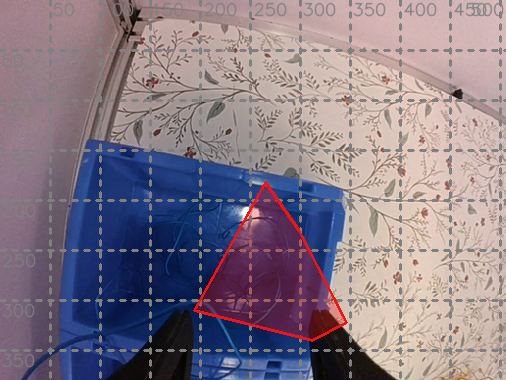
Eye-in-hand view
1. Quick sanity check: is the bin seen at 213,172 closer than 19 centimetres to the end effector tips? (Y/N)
Y
